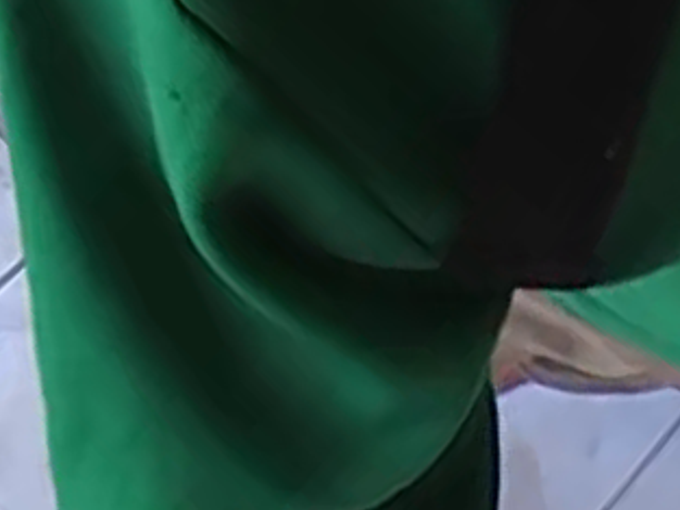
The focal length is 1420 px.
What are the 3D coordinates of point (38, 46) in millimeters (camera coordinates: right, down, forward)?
(-61, -42, 284)

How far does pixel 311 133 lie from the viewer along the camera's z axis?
0.830ft

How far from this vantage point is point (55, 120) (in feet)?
0.947

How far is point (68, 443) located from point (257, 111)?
4.29 inches

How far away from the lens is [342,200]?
26.9cm

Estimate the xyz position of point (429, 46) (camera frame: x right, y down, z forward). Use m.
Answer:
(0.015, -0.036, 0.251)

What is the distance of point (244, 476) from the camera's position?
314mm

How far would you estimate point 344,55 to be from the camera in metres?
0.247

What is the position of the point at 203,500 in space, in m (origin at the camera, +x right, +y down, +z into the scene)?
(-0.031, 0.055, 0.317)

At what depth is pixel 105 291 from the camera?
0.299 m

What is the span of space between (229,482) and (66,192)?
0.075m

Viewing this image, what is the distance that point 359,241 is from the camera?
279 millimetres

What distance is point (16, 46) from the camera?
11.13 inches

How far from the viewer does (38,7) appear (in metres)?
0.281
